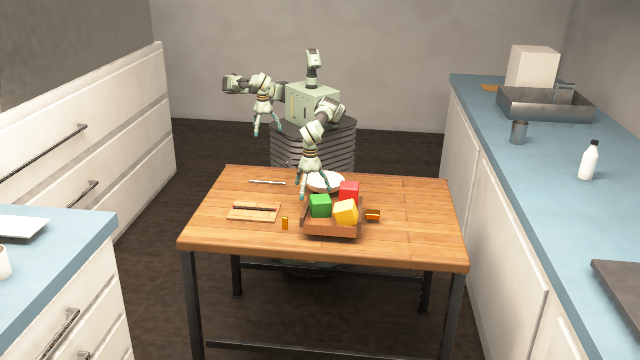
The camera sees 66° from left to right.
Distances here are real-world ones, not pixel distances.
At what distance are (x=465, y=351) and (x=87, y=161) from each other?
7.546ft

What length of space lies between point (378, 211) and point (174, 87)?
3969mm

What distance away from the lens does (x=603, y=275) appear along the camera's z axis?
1495 millimetres

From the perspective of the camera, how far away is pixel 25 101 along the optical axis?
2357mm

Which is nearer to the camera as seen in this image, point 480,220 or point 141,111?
point 480,220

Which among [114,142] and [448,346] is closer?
[448,346]

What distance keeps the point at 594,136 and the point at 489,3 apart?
2.425 m

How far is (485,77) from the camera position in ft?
12.565

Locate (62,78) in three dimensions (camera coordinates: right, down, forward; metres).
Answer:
(-1.368, -0.539, 2.630)

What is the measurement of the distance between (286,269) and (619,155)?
5.869 feet

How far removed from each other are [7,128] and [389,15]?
3.602 metres

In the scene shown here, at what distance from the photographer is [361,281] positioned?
2.960 meters

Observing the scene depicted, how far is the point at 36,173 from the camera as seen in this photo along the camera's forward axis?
2.395 metres

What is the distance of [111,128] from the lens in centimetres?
307.5

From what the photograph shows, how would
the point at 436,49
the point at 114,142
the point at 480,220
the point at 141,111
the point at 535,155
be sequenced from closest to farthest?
the point at 535,155 → the point at 480,220 → the point at 114,142 → the point at 141,111 → the point at 436,49

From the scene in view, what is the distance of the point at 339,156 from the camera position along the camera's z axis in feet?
9.130

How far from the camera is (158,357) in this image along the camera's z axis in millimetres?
2390

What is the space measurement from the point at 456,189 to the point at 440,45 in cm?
207.1

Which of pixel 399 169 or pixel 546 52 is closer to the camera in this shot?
pixel 546 52

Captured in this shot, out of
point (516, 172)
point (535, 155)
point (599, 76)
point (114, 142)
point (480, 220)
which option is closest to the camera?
point (516, 172)

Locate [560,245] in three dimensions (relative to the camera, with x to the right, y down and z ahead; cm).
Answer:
(83.6, 22.8, 172.0)

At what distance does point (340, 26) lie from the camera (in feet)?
16.079

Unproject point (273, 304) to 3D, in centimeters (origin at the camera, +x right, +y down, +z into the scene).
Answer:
(-25.9, 69.3, 275.5)
